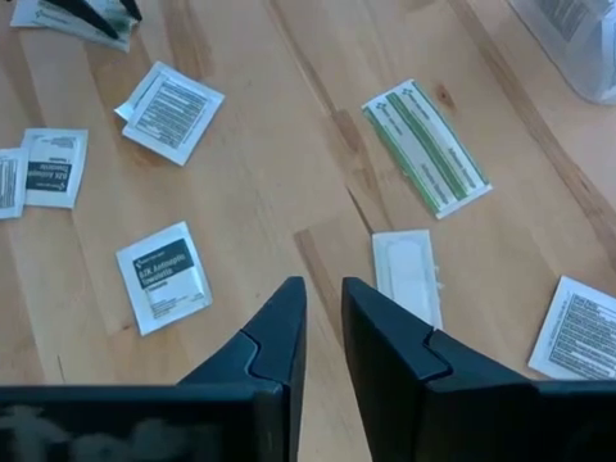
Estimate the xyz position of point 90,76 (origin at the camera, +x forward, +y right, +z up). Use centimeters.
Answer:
(29.4, -15.8, 11.2)

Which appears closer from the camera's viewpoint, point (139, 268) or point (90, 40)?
point (139, 268)

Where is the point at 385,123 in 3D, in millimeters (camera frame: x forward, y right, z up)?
(272, 50, 69)

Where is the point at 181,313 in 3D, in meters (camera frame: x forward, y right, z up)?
(0.253, -0.078, -0.051)

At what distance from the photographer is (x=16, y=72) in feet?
0.980

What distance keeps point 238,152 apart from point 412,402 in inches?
9.14

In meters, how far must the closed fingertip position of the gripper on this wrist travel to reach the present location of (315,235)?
0.151

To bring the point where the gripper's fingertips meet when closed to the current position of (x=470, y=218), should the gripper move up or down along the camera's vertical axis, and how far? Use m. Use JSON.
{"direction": "up", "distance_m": 0.025}

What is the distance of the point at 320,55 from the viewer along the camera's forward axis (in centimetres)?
28.6

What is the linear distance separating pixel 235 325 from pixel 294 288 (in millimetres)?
164

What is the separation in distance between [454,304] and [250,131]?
0.551ft

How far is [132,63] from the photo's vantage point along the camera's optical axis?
0.294 m

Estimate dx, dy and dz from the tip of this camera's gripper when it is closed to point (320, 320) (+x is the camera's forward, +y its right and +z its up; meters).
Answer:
(0.139, 0.001, -0.035)

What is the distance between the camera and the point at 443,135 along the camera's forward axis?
26.7 cm

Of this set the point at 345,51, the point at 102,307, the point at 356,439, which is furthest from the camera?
the point at 345,51

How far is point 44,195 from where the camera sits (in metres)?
0.275

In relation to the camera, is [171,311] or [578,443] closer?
[578,443]

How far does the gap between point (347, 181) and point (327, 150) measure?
0.080ft

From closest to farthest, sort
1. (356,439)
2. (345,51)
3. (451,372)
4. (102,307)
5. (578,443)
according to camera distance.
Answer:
(578,443)
(451,372)
(356,439)
(102,307)
(345,51)

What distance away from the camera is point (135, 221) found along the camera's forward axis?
268 millimetres

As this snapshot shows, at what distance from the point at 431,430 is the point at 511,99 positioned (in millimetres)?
264

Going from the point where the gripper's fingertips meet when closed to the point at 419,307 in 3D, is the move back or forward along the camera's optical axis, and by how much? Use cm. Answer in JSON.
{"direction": "forward", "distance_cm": 13.7}

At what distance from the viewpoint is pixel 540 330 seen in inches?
9.44

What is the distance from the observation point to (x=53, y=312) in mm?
259

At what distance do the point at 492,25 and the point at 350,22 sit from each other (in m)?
0.095

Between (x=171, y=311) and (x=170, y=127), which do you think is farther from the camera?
(x=170, y=127)

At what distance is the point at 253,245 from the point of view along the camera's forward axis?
0.260 meters
